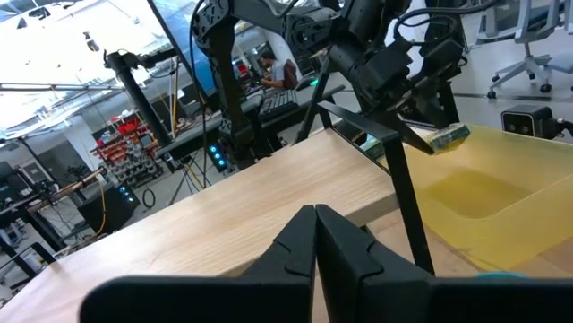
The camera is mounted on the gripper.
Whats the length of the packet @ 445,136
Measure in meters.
0.051 meters.
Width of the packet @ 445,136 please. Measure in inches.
1.2 inches.
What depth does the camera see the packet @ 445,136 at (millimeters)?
379 millimeters.
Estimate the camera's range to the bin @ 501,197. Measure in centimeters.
32.7 centimeters.
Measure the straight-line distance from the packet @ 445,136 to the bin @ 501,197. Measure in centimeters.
9.8 centimeters.
